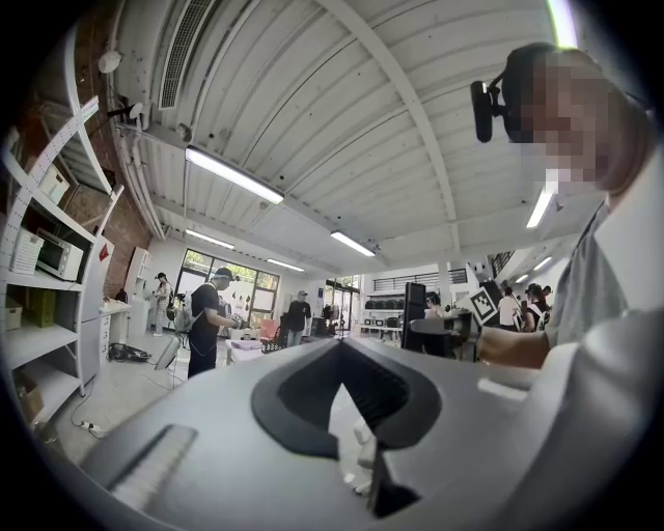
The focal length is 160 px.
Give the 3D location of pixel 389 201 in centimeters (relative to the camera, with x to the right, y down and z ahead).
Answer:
(81.8, -93.8, 220.3)

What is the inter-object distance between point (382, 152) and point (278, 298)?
15.378 feet

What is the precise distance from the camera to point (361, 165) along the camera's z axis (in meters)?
1.670

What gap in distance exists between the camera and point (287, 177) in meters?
1.922

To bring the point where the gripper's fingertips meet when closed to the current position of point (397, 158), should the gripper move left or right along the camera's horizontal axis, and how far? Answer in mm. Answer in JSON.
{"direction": "right", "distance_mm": 697}

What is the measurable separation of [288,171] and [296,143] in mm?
441

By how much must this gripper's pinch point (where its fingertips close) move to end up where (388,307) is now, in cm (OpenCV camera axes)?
(131.2, 104.1, 359.0)

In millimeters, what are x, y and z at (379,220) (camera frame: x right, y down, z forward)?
(787, -780, 2702)

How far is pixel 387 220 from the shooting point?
8.736 feet

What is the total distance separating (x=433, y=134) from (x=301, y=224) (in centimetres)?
259.0

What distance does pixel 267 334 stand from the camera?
4.402m

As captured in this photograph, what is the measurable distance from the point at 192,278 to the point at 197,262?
1.702 feet

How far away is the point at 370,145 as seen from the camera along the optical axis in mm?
1406

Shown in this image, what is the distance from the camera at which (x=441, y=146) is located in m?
1.230

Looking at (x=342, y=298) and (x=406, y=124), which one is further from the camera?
(x=342, y=298)

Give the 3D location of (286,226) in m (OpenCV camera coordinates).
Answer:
(-1.016, -0.778, 3.146)

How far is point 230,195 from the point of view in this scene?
2.246 meters

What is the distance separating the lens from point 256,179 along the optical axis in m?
1.509

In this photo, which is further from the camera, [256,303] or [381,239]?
[256,303]

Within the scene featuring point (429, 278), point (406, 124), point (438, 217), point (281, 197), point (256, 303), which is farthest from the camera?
point (429, 278)

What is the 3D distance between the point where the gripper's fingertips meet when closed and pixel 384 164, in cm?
201.3

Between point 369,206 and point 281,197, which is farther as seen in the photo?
point 369,206

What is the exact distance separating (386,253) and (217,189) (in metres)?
3.971

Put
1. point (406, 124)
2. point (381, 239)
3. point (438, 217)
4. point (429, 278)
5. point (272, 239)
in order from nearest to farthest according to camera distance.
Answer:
point (406, 124)
point (438, 217)
point (381, 239)
point (272, 239)
point (429, 278)

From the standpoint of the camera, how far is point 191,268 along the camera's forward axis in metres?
3.829

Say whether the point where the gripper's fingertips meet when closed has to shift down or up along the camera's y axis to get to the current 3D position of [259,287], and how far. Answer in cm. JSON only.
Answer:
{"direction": "down", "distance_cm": 73.4}

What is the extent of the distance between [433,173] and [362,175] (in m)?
0.890
